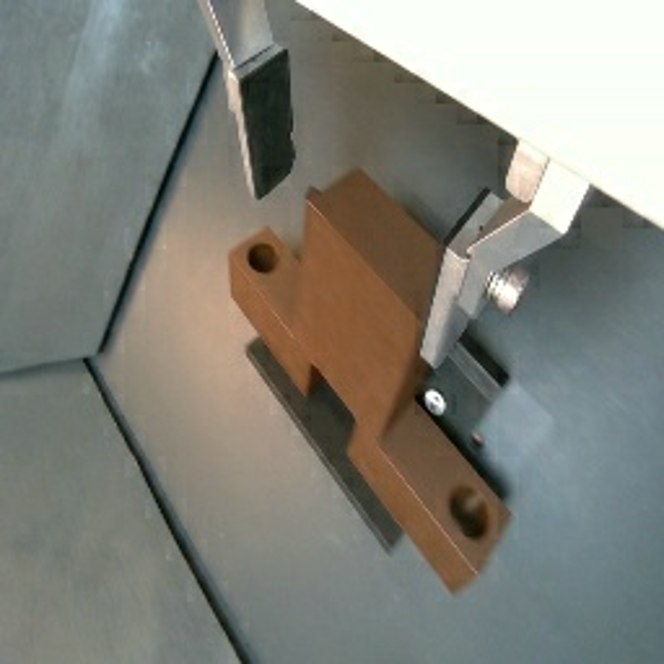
**i need the depth for the spot at pixel (411,597)
A: 23.6 cm B: 217.5 cm C: 103.7 cm D: 49.5 cm**
A

**Who's closer to the camera, the spot at pixel (260,369) or the spot at pixel (19,429)?
A: the spot at pixel (260,369) B: the spot at pixel (19,429)**
A

**distance camera the spot at pixel (317,418)
A: 23.0 cm B: 43.2 cm**
A

**Which object, the spot at pixel (325,491) or the spot at pixel (86,203), has more distance to the camera?
A: the spot at pixel (325,491) B: the spot at pixel (86,203)**
B

**What's the distance from my viewpoint to the spot at pixel (120,284)?
A: 34.9 cm B: 59.5 cm**
A

